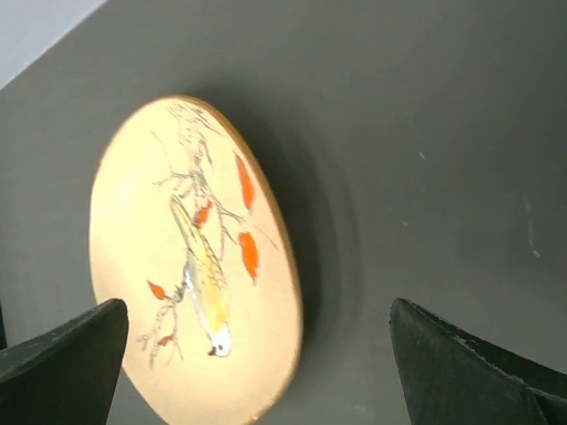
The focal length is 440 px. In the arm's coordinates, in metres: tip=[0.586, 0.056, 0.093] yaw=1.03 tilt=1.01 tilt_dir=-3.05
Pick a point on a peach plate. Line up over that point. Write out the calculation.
Peach plate: pixel (192, 267)
Spot straight below the gripper: (369, 278)
Error right in the image ≈ -0.119 m
Error up in the image ≈ -0.008 m, after correcting for the viewing angle (in raw pixels, the point is above the landing spot)
Image right, in the arm's axes = (cos(yaw), sin(yaw)) = (cos(1.03), sin(1.03)) = (0.515, 0.857)
Image up, in the arm's axes = (-sin(yaw), cos(yaw)) = (-0.857, 0.515)
Move = error right · image right + error up · image up = -0.119 · (0.515, 0.857) + (-0.008) · (-0.857, 0.515) = (-0.054, -0.106) m
Target = tip + move = (0.586, 0.056) + (-0.054, -0.106) = (0.532, -0.050) m
Length of the move = √((-0.054)² + (-0.106)²) = 0.119 m
Lined up already (within 0.02 m)? 0.119 ≥ 0.02, so no
